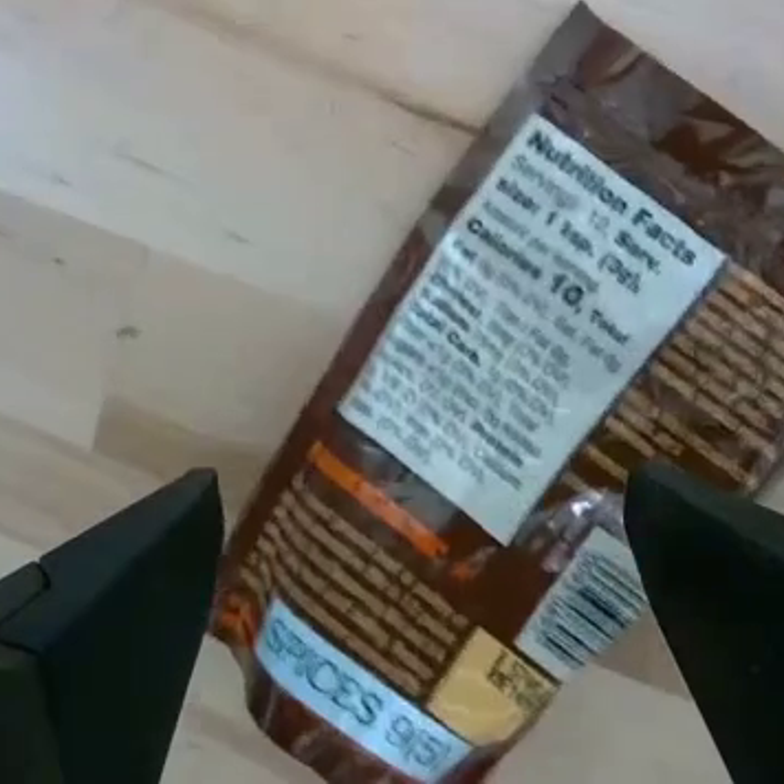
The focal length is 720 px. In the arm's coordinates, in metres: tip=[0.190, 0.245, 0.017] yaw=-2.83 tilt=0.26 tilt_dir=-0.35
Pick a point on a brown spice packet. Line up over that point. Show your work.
Brown spice packet: pixel (553, 344)
Where the gripper would land: (446, 484)
Offset right in the image ≈ 0.017 m
Offset up in the image ≈ 0.022 m
Image right, in the arm's axes = (cos(yaw), sin(yaw)) = (cos(-2.83), sin(-2.83)) = (-0.952, -0.307)
Image up, in the arm's axes = (-sin(yaw), cos(yaw)) = (0.307, -0.952)
Move = offset right × image right + offset up × image up = 0.017 × (-0.952, -0.307) + 0.022 × (0.307, -0.952) = (-0.009, -0.026) m
Target = tip + move = (0.190, 0.245) + (-0.009, -0.026) = (0.181, 0.219) m
Length of the move = √((-0.009)² + (-0.026)²) = 0.028 m
Lined up before moving (within 0.02 m)? 0.028 ≥ 0.02, so no
